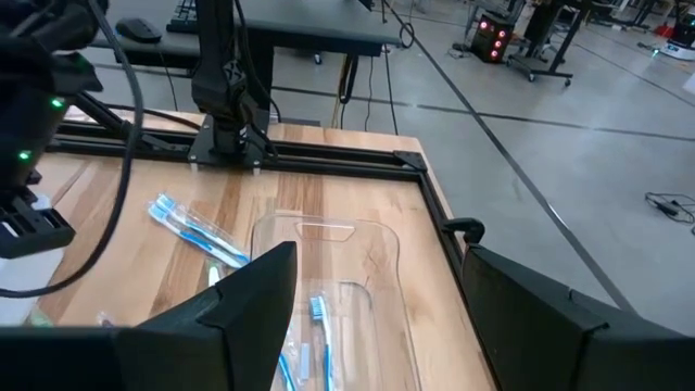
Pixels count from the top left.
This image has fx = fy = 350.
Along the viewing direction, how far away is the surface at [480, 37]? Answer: 4508 millimeters
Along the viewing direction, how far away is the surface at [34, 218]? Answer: 300 millimeters
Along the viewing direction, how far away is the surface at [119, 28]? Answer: 835 millimeters
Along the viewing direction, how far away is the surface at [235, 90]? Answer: 545 millimeters
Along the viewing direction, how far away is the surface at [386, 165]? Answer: 709 millimeters
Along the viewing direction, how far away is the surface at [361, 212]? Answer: 603 millimeters
